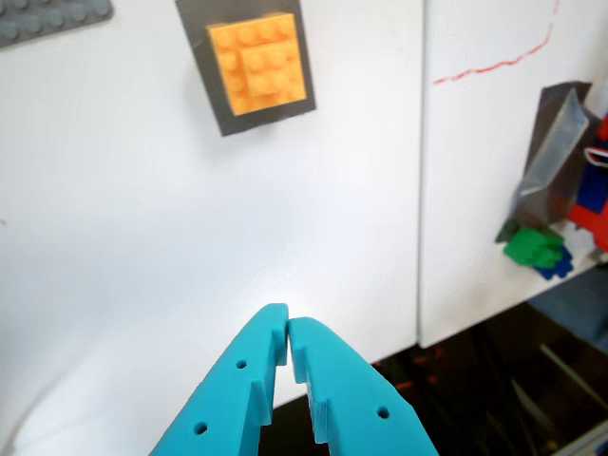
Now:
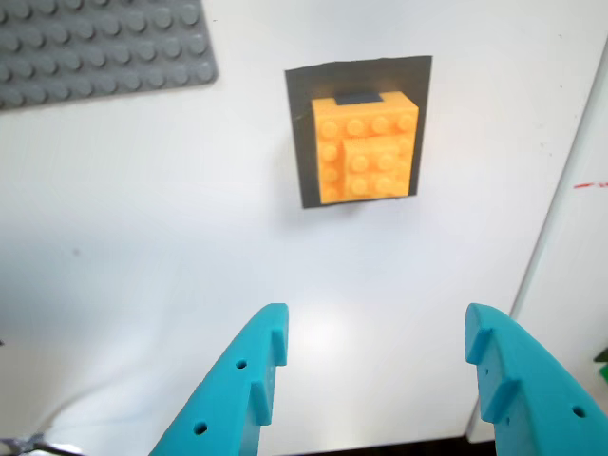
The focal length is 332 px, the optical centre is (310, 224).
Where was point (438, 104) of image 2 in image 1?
[312, 20]
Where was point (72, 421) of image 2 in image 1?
[35, 434]
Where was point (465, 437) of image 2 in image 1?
[417, 344]
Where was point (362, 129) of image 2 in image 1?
[252, 36]
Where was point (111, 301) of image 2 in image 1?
[51, 275]
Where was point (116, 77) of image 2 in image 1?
[16, 23]
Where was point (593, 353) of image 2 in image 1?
[493, 235]
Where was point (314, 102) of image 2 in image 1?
[208, 26]
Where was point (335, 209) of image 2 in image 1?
[251, 133]
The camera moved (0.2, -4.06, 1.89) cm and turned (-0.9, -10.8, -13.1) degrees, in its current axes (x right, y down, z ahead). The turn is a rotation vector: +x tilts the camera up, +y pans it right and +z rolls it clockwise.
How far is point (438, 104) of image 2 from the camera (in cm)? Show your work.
In image 1: (312, 20)
Lens distortion: small
Without the rotation = (312, 20) rotated by (0.9, 10.8, 13.1) degrees = (425, 19)
Shift in y = 19 - 104 = -85 px
Pixels from centre = 19 - 224 = -205 px
Depth = (focal length × move down - pixels from centre × move ahead) / shift = (332 × (-4.06) - (-205) × 1.89) / (-85) = (-1347.92 - (-387.45)) / (-85) = -960.47 / (-85) = 11.3 cm
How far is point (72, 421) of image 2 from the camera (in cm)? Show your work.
In image 1: (35, 434)
Lens distortion: small
Without the rotation = (35, 434) rotated by (0.9, 10.8, 13.1) degrees = (96, 348)
Shift in y = 348 - 421 = -73 px
Pixels from centre = 348 - 224 = 124 px
Depth = (focal length × move down - pixels from centre × move ahead) / shift = (332 × (-4.06) - 124 × 1.89) / (-73) = (-1347.92 - 234.36) / (-73) = -1582.28 / (-73) = 21.7 cm
